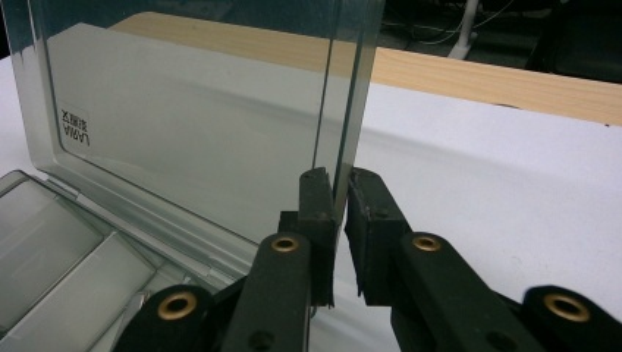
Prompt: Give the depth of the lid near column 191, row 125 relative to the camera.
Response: 134 mm.

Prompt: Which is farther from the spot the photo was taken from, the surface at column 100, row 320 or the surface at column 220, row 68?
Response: The surface at column 100, row 320.

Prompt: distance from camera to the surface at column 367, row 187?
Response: 93 mm.

